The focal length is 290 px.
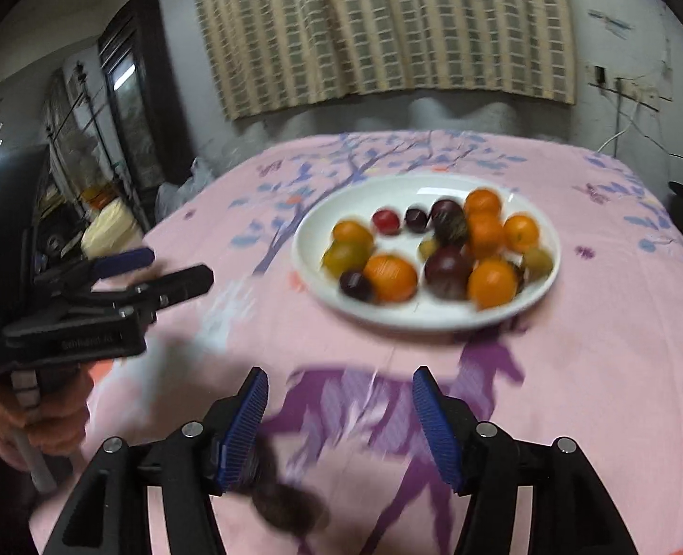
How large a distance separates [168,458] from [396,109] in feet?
3.81

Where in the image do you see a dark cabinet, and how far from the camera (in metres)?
[140, 94], 1.056 metres

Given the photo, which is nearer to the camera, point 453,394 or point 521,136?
point 453,394

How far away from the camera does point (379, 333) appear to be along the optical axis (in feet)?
0.70

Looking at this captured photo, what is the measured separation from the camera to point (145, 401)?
0.20 meters

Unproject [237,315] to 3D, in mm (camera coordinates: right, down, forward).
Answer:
(-99, 35, 264)

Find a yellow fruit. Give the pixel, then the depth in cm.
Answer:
[539, 260], 18.6 cm

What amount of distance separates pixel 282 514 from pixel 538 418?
0.16m

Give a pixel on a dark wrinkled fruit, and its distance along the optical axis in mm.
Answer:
(287, 497), 116 mm

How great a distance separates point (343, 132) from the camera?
43.41 inches

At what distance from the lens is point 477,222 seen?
0.24 meters

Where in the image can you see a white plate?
(321, 241)

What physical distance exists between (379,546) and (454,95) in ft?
3.75

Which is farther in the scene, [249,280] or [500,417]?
[249,280]

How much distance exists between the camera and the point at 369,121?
3.382 ft

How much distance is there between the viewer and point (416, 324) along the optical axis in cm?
17.5

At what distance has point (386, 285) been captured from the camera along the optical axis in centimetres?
21.4

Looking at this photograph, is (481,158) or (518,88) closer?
(481,158)

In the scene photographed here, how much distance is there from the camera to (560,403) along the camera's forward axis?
0.446ft

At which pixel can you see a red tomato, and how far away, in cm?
[386,220], 29.0 cm

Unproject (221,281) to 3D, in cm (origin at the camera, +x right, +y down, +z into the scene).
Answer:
(-13.6, 0.3, 31.2)

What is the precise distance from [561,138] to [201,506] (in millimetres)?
1208
